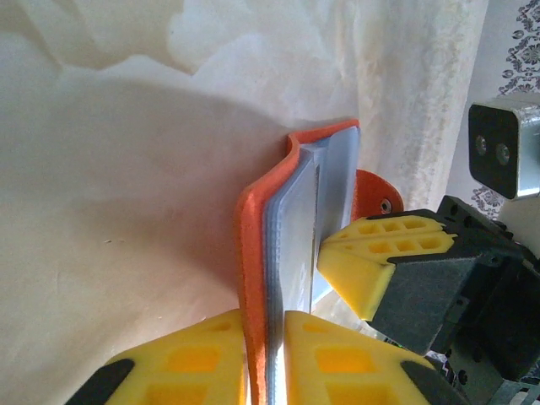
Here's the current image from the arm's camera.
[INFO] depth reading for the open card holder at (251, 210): 73 mm
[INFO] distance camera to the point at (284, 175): 95 mm
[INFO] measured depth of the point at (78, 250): 77 mm
